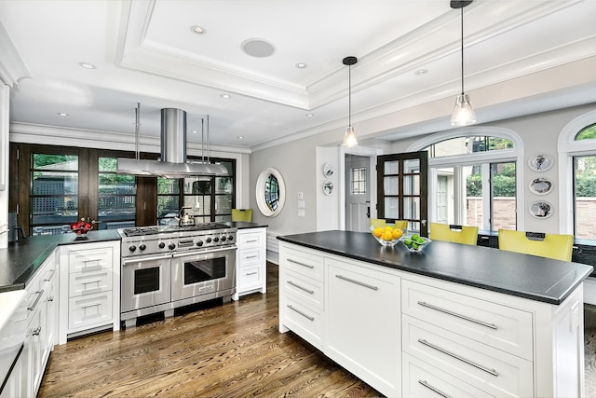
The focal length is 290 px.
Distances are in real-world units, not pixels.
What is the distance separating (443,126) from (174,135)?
12.5ft

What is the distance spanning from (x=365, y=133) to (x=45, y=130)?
15.6ft

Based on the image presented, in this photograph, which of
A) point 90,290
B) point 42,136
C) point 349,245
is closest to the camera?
point 349,245

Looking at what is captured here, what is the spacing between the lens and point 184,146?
3723mm

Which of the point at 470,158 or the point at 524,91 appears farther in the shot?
the point at 470,158

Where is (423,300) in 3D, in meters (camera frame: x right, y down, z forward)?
(0.70, 0.57, 1.64)

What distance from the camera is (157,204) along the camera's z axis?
18.0 feet

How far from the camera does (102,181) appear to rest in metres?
5.04

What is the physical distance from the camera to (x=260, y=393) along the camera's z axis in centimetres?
198

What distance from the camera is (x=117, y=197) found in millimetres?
5156

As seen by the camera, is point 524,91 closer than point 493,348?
No

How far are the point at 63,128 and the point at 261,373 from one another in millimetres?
4757

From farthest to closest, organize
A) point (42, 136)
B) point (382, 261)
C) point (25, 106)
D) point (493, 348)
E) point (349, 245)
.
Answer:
point (42, 136), point (25, 106), point (349, 245), point (382, 261), point (493, 348)

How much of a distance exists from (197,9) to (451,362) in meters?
2.60

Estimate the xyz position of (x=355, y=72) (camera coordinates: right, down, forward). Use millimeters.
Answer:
(553, -1224, 2840)

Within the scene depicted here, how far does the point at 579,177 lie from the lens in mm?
3717

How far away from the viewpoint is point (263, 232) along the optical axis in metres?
4.04

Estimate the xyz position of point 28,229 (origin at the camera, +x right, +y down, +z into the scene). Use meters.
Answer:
(-4.10, 0.47, 4.47)

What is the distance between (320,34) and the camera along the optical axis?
225 centimetres

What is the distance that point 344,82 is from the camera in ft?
9.95

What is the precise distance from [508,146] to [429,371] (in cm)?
393

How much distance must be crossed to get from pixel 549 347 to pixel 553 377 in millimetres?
125

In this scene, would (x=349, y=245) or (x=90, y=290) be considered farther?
(x=90, y=290)
